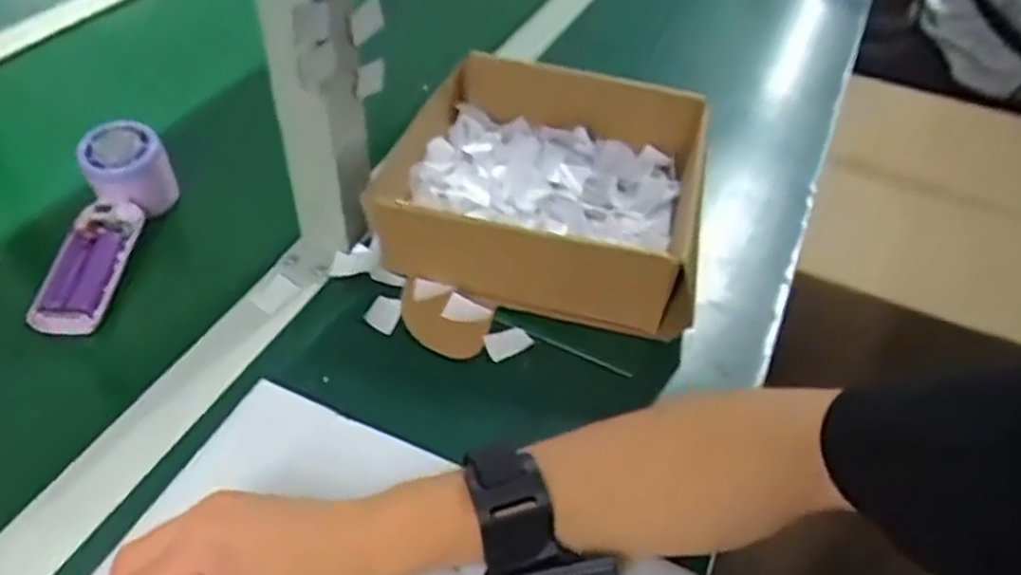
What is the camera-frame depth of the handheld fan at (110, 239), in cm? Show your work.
Edges: (141, 122), (77, 335)
True size parallel to the image plane ≈ 15.9 cm
Apparent size = sqrt((141 - 77)^2 + (335 - 122)^2) = 222 px
Focal length ≈ 740 px
Depth = focal length * true size / apparent size = 740 * 15.9 / 222 = 53.0 cm
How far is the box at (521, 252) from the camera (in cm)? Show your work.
Edges: (363, 195), (693, 258)
True size parallel to the image plane ≈ 25.6 cm
Apparent size = sqrt((693 - 363)^2 + (258 - 195)^2) = 336 px
Depth = focal length * true size / apparent size = 740 * 25.6 / 336 = 56.4 cm
